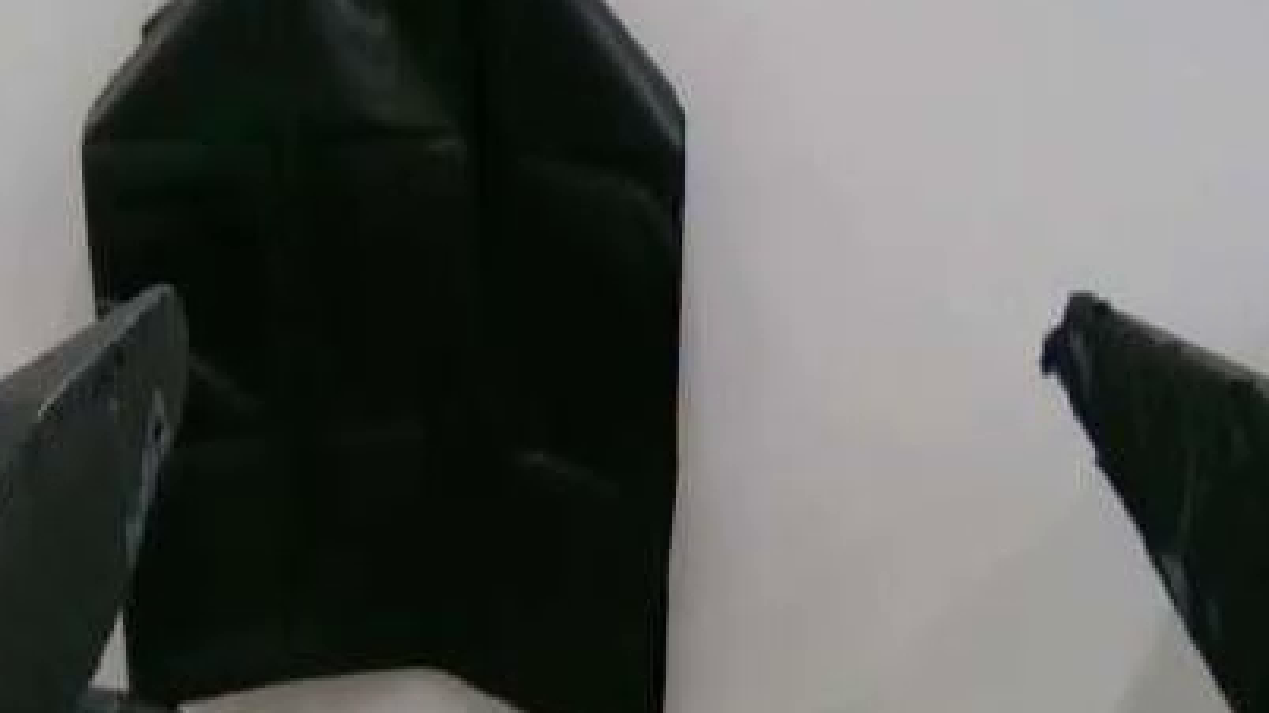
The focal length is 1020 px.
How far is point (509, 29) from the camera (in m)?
0.481
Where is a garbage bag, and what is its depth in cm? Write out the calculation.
Location: (386, 146)
Edge pixels: (82, 171), (679, 189)
Span in pixels = √((679 - 82)² + (189 - 171)²) = 597 px
Actual span ≈ 28.7 cm
Depth = focal length · actual span / span in pixels = 1020 · 28.7 / 597 = 49.0 cm
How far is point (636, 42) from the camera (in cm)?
48.1
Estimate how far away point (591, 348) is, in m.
0.497
